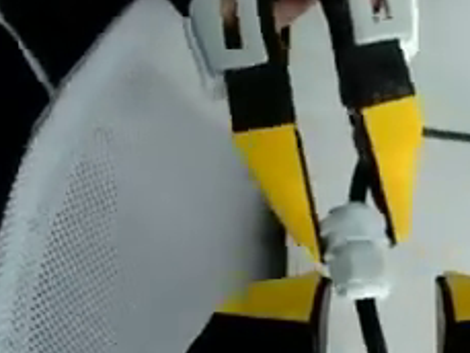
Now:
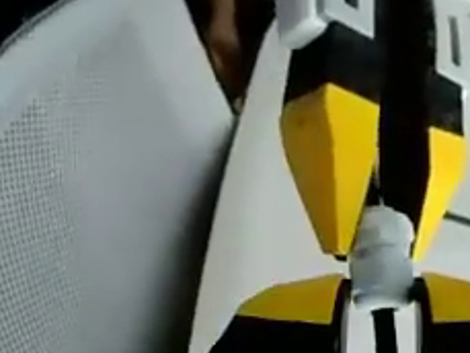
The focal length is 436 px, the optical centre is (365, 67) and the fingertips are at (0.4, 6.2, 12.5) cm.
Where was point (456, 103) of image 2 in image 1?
[395, 63]
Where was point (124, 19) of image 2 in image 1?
[138, 60]
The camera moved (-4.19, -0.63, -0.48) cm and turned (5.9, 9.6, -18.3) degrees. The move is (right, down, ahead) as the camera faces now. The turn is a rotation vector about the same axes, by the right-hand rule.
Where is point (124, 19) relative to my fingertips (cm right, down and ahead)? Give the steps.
Same point in image 1: (138, 60)
Lens distortion: significant, but it mostly cancels in the depth
With the camera's turn undone = (138, 60) rotated by (-5.9, -9.6, 18.3) degrees = (46, 15)
Parallax in x = 46 - 124 = -78 px
Pixels from centre = 46 - 365 = -319 px
Depth = (focal length × move right - pixels from centre × move ahead) / parallax = (436 × (-4.19) - (-319) × (-0.48)) / (-78) = (-1826.84 - 153.12) / (-78) = -1979.96 / (-78) = 25.4 cm
Right of the camera ≈ -15.9 cm
Down from the camera ≈ -3.1 cm
Offset = (right, down, depth) - fingertips = (-15.9, -3.1, 25.4) - (0.4, 6.2, 12.5) = (-16.3, -9.3, 12.9) cm
Between the fingers? no
